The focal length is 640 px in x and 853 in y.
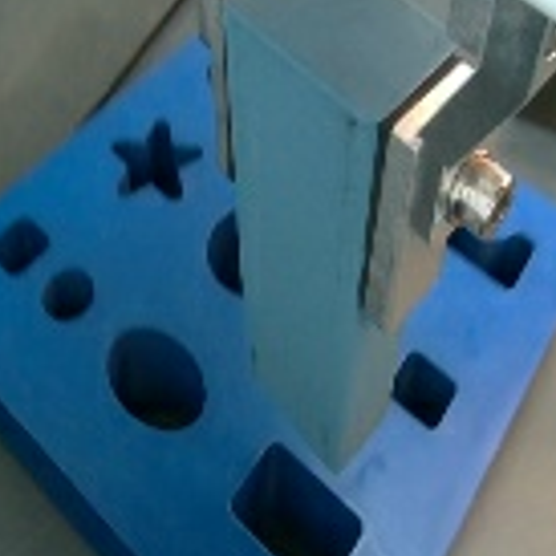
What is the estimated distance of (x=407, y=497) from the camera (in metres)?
0.234

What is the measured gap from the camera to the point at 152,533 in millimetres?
221

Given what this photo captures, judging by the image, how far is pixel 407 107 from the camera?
0.368 ft

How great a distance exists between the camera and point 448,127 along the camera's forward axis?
111 millimetres

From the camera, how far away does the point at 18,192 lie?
29.9 cm

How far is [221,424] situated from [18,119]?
0.207 metres

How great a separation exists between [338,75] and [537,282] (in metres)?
0.209

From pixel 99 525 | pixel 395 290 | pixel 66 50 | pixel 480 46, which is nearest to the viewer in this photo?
pixel 480 46

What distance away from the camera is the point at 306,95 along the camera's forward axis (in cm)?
12.0

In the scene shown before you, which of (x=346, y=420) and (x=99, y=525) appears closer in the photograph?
(x=346, y=420)

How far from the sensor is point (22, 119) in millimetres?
369

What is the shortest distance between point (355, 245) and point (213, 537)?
12.5cm

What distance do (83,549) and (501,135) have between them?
1.051 ft

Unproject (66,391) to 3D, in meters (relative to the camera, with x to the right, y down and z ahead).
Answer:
(-0.083, 0.034, 0.248)

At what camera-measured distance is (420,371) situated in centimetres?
27.2

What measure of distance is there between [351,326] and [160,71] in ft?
0.788

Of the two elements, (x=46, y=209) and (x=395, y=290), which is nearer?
(x=395, y=290)

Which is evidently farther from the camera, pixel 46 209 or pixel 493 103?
pixel 46 209

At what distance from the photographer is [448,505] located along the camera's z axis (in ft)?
0.765

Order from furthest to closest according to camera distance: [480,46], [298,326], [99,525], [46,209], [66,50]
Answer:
[66,50] > [46,209] > [99,525] > [298,326] > [480,46]

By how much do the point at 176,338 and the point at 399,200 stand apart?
0.542 ft

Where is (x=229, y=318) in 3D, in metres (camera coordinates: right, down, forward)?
(-0.021, 0.013, 0.271)

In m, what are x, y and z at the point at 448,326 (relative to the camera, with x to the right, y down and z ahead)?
(0.074, 0.016, 0.276)
